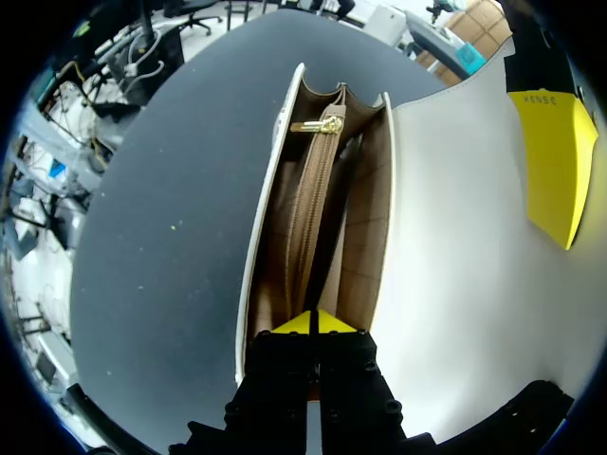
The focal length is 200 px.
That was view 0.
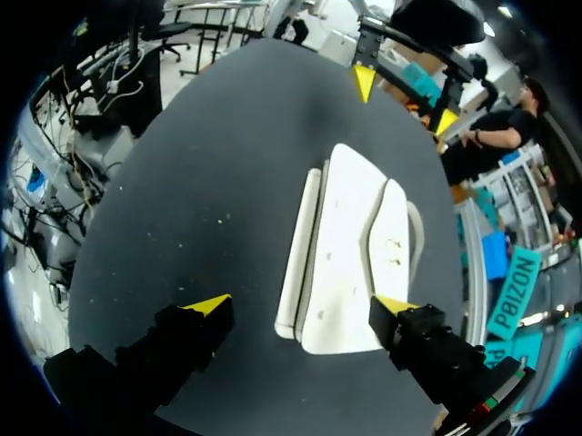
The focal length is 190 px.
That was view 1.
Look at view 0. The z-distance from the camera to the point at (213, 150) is 7.3 inches.
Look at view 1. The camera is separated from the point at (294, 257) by 7.7 inches.
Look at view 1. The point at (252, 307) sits 6.4 inches from the camera.
